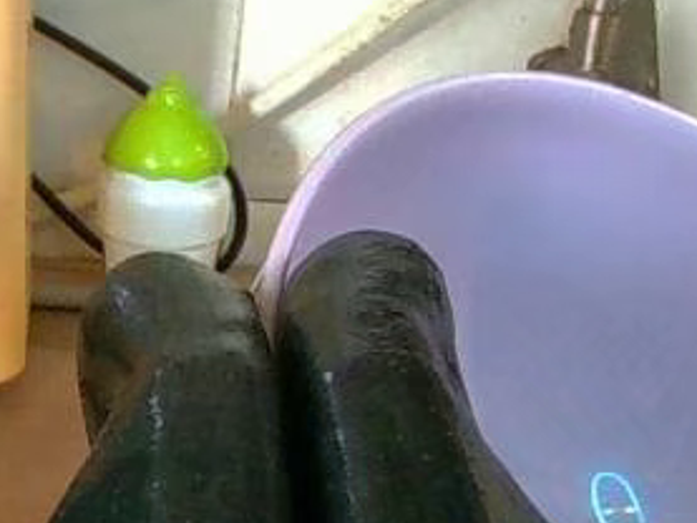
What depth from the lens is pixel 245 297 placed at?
99 millimetres

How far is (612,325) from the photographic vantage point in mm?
199

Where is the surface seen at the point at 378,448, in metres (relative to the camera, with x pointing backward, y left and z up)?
(-0.067, -0.002, -0.012)

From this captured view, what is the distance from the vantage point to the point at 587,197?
0.19m

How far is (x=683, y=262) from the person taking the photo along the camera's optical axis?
197 millimetres

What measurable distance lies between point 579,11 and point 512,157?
1.114ft

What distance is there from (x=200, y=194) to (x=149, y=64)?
11.0 centimetres

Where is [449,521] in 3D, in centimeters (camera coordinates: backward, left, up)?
(-6.3, -0.6, -1.6)

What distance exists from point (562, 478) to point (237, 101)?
328mm

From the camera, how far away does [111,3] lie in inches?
18.05

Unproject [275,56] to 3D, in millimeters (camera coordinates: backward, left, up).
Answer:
(-487, 36, 98)

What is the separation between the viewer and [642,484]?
203 mm

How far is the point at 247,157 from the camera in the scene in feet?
1.64

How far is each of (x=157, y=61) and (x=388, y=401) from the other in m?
0.42

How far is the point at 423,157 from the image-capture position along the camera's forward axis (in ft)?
0.53

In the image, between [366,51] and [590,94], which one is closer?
[590,94]

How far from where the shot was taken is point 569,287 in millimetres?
194

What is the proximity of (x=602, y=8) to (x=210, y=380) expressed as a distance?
17.89 inches

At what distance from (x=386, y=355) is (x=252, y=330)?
16 millimetres
